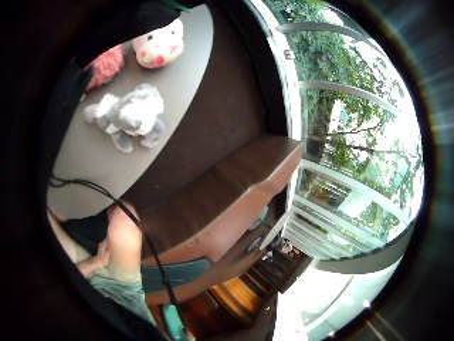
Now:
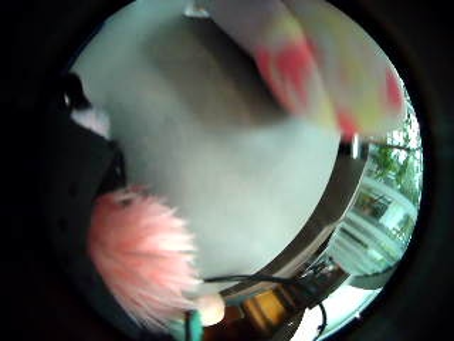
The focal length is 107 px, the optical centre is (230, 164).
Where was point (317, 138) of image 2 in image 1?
[174, 75]
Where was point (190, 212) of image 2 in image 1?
[121, 94]
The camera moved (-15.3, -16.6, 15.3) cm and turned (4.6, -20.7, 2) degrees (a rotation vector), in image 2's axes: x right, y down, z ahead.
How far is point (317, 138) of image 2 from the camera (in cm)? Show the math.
Same point in image 1: (174, 75)
Lens distortion: too large to triangulate
Depth ≈ 9.0 cm
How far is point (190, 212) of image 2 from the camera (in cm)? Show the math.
Same point in image 1: (121, 94)
Lens distortion: too large to triangulate
Depth ≈ 6.9 cm
